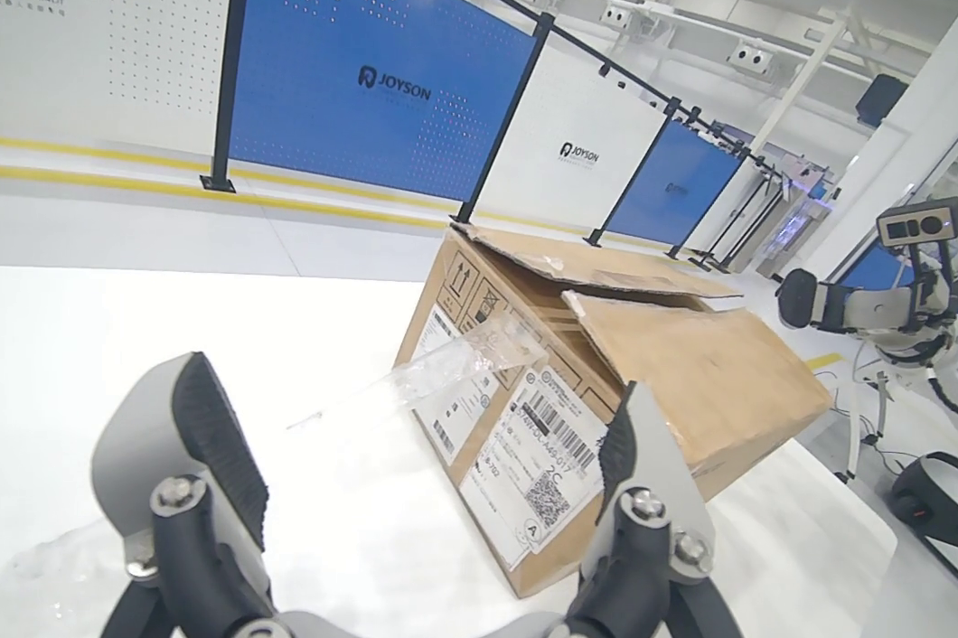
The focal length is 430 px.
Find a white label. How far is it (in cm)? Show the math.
Position in the image: (536, 473)
Edges: (492, 429), (576, 514)
Apparent size = sqrt((576 - 492)^2 + (514 - 429)^2) = 120 px
Physical size: about 7.9 cm
Distance from the camera = focal length * physical size / apparent size = 430 * 7.9 / 120 = 28.3 cm
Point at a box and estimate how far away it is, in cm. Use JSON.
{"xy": [515, 436], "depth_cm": 29.8}
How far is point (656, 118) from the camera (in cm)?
291.0
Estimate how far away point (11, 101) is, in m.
1.490
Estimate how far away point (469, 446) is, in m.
0.339
